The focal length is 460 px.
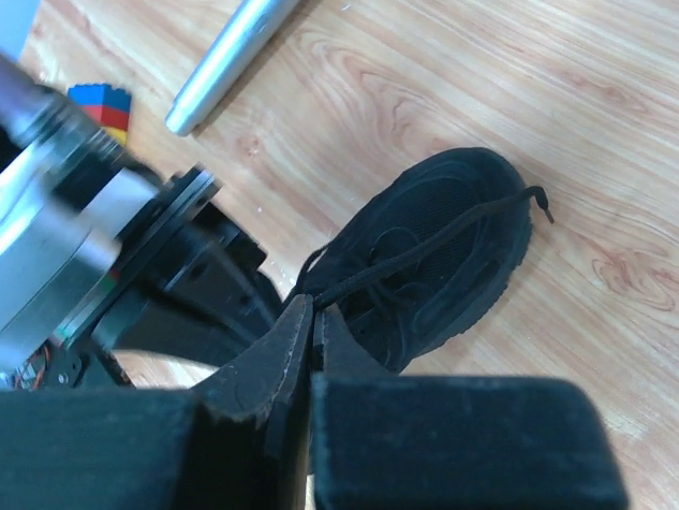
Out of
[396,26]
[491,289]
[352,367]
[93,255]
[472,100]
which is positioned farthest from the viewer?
[396,26]

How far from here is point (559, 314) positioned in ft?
0.92

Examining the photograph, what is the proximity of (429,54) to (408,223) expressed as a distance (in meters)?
0.14

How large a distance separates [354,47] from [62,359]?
46.3 cm

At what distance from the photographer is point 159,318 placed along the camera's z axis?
0.16m

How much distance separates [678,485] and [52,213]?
32.1cm

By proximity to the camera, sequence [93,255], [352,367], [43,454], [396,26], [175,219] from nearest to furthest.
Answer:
1. [43,454]
2. [352,367]
3. [93,255]
4. [175,219]
5. [396,26]

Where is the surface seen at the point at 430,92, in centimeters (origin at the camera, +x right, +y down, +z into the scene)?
(6.4, -11.4, 32.3)

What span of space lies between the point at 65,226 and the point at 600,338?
0.913ft

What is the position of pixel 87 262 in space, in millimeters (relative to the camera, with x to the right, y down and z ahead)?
(-62, 2, 111)

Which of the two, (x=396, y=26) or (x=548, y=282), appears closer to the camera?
(x=548, y=282)

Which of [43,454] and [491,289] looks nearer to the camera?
[43,454]

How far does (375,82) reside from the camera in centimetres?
34.3

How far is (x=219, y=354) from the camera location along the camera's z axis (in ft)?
0.64

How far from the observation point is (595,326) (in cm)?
27.2

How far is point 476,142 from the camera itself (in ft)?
1.01

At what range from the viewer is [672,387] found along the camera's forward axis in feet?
0.83

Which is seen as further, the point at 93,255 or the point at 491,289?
the point at 491,289

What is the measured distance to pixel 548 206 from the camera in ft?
0.94

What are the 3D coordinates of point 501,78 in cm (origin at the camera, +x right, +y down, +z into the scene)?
(10.6, -11.5, 30.0)

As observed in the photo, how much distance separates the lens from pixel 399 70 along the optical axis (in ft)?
1.10

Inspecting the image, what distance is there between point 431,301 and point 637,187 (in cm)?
13.6
